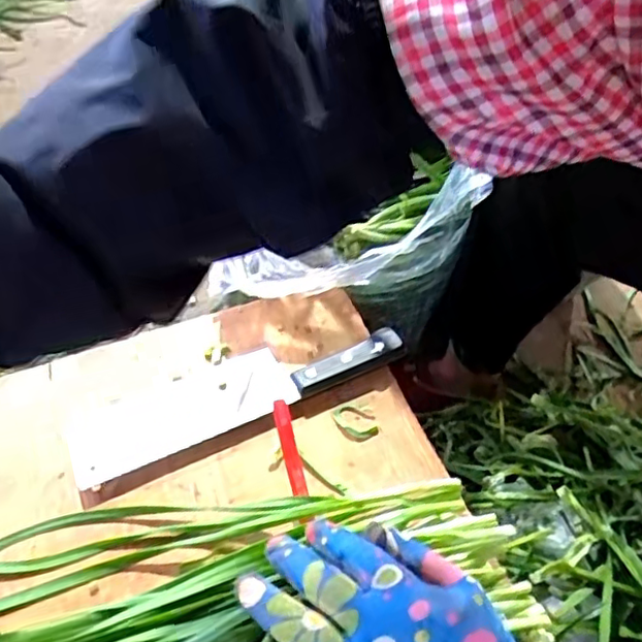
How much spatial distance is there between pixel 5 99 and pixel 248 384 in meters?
1.291

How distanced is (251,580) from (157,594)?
70mm

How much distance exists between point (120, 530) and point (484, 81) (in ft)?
1.221

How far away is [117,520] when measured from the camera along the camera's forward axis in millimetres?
446

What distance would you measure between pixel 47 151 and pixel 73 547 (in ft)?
0.999

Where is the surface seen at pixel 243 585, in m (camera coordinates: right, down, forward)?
(-0.041, 0.138, 0.328)

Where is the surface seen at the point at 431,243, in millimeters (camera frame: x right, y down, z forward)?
(103, -72, 585)

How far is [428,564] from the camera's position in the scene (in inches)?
13.28

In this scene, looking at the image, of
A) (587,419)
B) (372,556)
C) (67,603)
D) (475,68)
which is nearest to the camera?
(475,68)

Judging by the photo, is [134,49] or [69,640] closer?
[134,49]

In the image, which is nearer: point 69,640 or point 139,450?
point 69,640

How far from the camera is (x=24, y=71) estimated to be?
156.7 cm

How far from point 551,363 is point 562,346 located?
0.098 feet

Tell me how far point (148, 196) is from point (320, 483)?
272 mm

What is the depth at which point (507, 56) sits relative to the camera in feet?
0.743

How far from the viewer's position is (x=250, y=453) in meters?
0.479

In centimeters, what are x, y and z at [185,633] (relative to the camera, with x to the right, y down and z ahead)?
(-7.3, 16.7, 33.7)

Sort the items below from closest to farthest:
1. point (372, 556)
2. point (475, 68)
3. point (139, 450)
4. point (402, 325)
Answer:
point (475, 68) < point (372, 556) < point (139, 450) < point (402, 325)

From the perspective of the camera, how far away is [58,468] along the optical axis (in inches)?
18.74

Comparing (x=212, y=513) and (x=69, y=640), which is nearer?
(x=69, y=640)

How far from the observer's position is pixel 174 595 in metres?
0.358

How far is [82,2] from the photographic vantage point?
69.79 inches

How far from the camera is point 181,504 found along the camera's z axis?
17.83 inches
